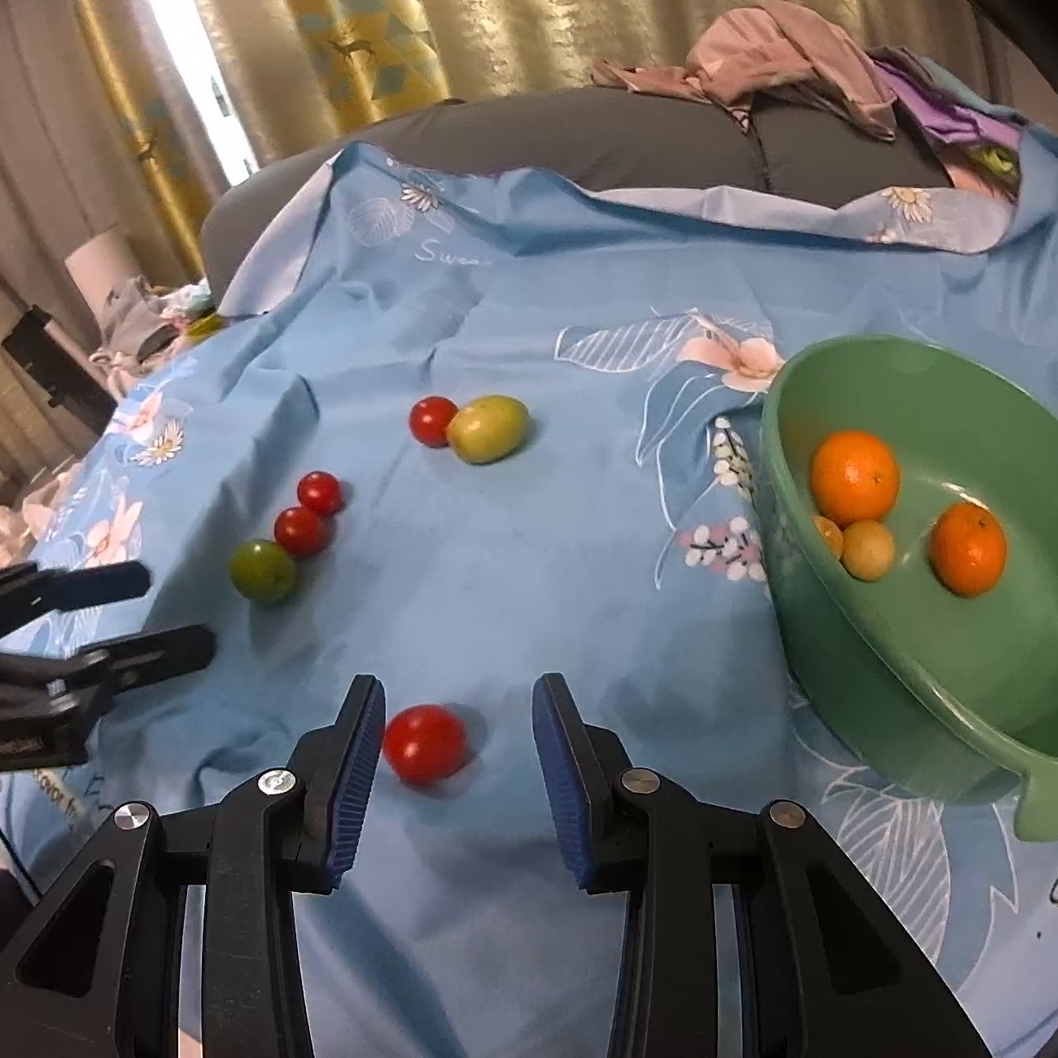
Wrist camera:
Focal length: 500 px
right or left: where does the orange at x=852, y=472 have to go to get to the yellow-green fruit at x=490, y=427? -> Left.
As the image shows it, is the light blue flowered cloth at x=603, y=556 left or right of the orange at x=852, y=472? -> Left.
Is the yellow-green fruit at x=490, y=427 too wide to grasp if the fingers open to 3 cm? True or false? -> True.
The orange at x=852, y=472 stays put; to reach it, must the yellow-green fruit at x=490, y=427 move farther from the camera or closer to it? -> Closer.
